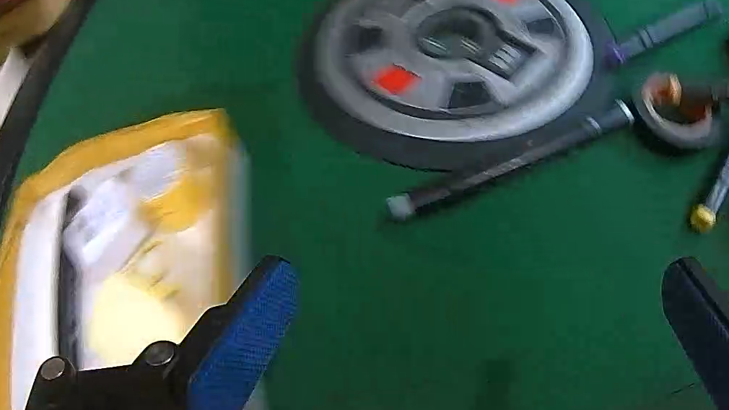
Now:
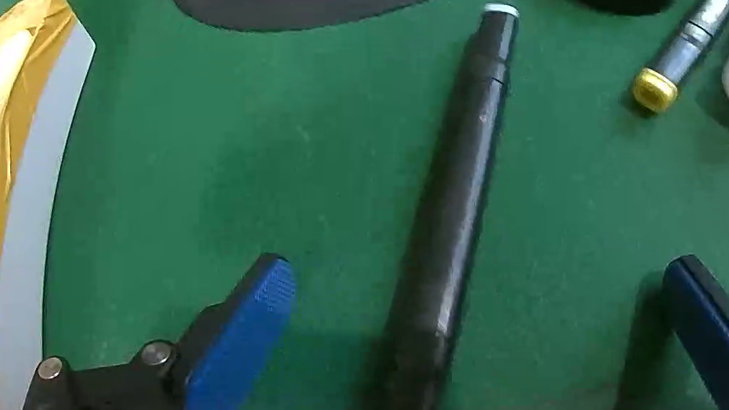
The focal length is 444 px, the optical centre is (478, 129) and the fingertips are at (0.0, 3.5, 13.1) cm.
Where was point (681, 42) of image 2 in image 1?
[719, 182]
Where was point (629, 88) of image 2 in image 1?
[686, 217]
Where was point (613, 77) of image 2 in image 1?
[675, 208]
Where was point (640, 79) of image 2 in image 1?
[695, 213]
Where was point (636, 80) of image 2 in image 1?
[692, 213]
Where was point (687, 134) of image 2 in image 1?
[720, 242]
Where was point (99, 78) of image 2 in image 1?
[266, 198]
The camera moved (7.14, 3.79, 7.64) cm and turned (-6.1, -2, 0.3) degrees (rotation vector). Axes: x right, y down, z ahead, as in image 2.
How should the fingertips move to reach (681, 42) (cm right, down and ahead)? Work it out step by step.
Same point in image 1: (719, 182)
Lens distortion: too large to triangulate
Estimated depth ~ 14.6 cm
Right of the camera ~ 7.3 cm
Down from the camera ~ -3.2 cm
From the fingertips = (right, down, depth) - fingertips = (7.3, -3.2, 14.6) - (0.0, 3.5, 13.1) = (7.3, -6.7, 1.5) cm
Between the fingers? no
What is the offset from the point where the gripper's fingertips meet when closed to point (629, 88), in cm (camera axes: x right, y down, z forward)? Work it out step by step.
Same point in image 1: (686, 217)
Lens distortion: too large to triangulate
Estimated depth ~ 14.9 cm
Right of the camera ~ 5.3 cm
Down from the camera ~ -1.5 cm
From the fingertips = (right, down, depth) - fingertips = (5.3, -1.5, 14.9) - (0.0, 3.5, 13.1) = (5.3, -5.0, 1.8) cm
Between the fingers? no
